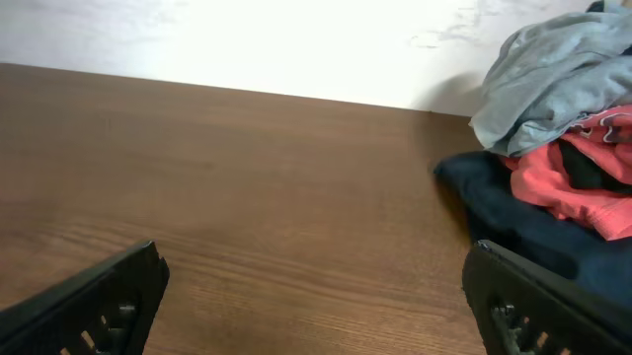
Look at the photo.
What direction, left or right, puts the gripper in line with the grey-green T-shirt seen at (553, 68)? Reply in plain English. To center on the grey-green T-shirt seen at (553, 68), the arm must translate right.
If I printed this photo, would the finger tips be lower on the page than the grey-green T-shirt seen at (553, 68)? Yes.
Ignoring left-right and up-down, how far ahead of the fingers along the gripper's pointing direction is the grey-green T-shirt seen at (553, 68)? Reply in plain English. Only counting the approach direction, the grey-green T-shirt seen at (553, 68) is forward of the fingertip plane by 9.8 inches.
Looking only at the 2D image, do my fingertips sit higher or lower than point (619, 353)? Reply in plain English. The fingertips are higher in the 2D image.
